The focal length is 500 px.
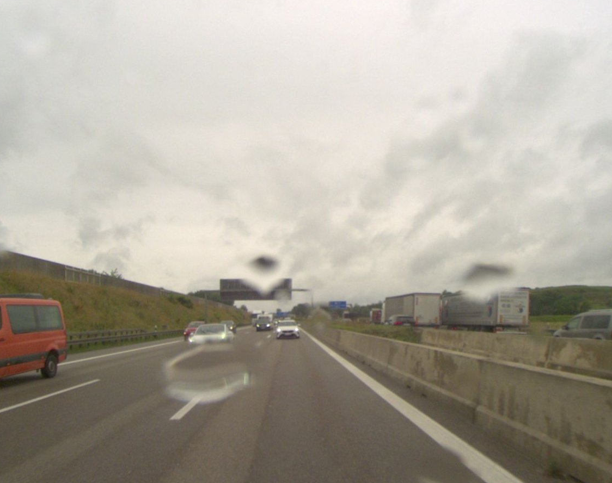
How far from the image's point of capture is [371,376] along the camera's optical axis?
13.3 m

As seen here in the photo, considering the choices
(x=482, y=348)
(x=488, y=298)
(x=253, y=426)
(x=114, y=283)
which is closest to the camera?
(x=253, y=426)

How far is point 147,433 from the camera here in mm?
7037

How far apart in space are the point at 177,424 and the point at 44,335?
8147mm

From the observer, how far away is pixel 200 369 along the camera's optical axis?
16249mm

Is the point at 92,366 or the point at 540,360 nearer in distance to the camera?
the point at 540,360

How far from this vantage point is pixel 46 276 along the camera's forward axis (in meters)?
47.1

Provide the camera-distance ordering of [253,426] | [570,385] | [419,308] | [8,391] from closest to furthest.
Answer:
[253,426] < [570,385] < [8,391] < [419,308]

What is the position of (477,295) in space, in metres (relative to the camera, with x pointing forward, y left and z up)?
(43.38, -14.61, -4.86)

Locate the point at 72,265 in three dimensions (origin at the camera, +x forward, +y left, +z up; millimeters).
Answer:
(56253, 27278, -2974)

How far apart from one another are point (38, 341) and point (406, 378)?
1002 centimetres

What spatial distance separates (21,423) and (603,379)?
36.9 feet

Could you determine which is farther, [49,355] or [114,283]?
[114,283]

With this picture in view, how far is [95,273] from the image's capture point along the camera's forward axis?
2454 inches

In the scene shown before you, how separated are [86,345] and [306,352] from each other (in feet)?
52.9

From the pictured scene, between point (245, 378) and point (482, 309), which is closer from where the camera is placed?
point (245, 378)

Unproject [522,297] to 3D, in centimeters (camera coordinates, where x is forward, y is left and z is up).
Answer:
(3810, -1620, -449)

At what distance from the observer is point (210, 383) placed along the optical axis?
40.4 feet

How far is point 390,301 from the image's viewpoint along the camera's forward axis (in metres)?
58.2

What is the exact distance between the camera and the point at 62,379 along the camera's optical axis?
46.8 ft

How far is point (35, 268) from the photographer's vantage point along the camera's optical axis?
157 ft

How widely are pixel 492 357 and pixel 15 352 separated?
13.9m

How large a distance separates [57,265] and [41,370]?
4391 cm
